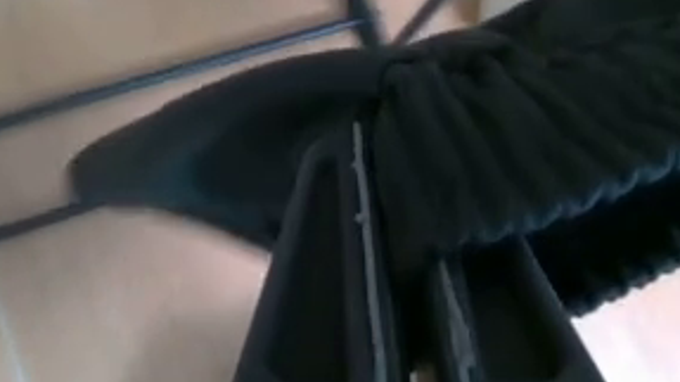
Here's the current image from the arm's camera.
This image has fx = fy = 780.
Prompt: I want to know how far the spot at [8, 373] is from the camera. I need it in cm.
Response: About 111.3 cm.

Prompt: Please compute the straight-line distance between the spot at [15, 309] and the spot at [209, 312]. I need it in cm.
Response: 28.5 cm

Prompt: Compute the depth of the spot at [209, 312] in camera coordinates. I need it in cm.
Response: 119.3 cm, roughly.

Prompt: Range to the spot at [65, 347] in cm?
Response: Close to 113.7 cm.

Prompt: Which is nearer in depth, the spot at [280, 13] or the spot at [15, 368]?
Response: The nearer one is the spot at [15, 368].

